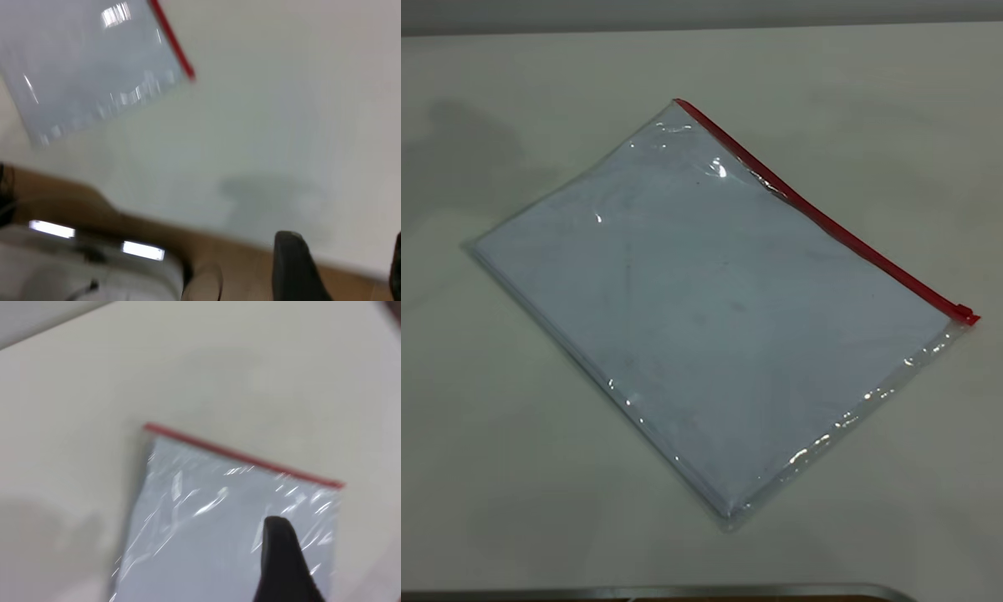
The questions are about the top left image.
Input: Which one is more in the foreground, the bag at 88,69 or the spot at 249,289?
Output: Looks like the bag at 88,69.
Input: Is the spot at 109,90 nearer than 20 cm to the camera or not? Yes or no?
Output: no
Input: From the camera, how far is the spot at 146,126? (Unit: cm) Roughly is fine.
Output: 50 cm.
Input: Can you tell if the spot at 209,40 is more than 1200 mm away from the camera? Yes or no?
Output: no
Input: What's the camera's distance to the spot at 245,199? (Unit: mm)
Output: I'd say 498 mm.
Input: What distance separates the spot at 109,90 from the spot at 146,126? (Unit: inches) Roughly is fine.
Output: About 3 in apart.
